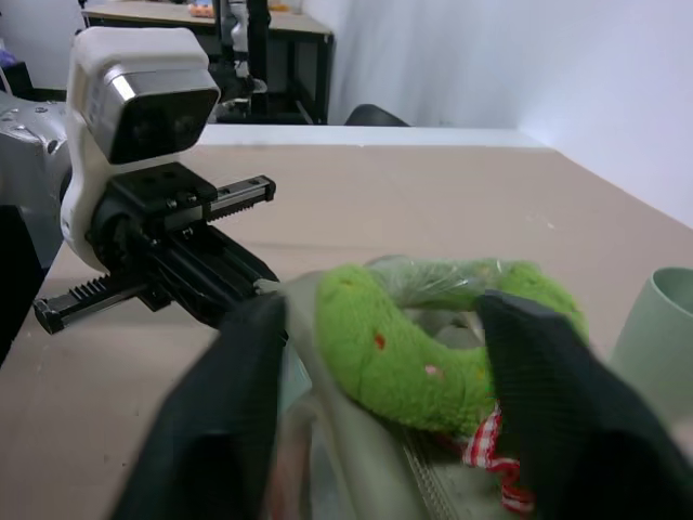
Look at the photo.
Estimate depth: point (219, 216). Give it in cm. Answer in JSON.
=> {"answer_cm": 19.9}
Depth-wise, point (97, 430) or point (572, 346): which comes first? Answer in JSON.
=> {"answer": "point (572, 346)"}
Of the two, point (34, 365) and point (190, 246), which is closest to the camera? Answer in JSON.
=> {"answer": "point (190, 246)"}
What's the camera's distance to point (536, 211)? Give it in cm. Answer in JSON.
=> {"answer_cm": 58.1}
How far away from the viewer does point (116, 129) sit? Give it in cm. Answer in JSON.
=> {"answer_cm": 15.2}
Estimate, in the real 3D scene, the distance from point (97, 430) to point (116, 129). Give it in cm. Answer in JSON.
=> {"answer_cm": 19.1}
